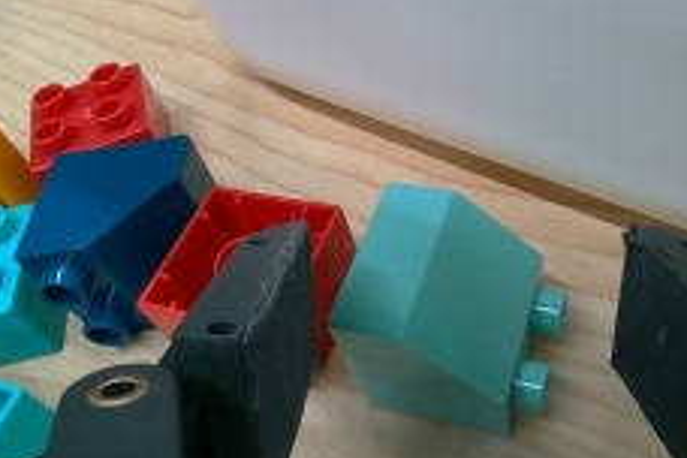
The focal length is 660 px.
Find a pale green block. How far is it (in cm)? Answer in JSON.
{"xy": [441, 305], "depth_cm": 10.7}
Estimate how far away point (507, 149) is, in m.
0.142
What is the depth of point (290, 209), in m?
0.136
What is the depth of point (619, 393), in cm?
12.3
